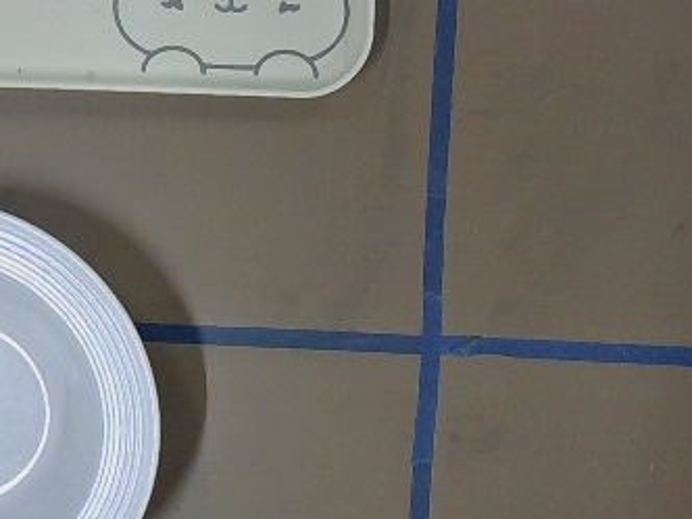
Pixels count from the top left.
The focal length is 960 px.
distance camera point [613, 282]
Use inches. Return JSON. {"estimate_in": 19.3}
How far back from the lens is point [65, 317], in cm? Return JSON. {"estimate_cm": 47.4}
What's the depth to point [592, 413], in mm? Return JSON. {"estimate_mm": 499}
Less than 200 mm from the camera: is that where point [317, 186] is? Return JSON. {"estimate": false}
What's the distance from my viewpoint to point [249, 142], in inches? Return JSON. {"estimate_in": 19.2}
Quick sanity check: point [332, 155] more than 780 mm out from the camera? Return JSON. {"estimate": false}
